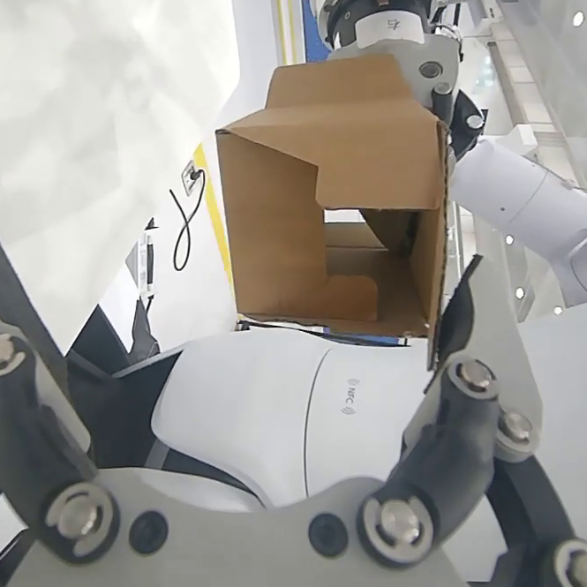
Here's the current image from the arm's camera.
From where the picture was taken, the brown carton is about 6.5 inches away.
The brown carton measures 3.1 inches across.
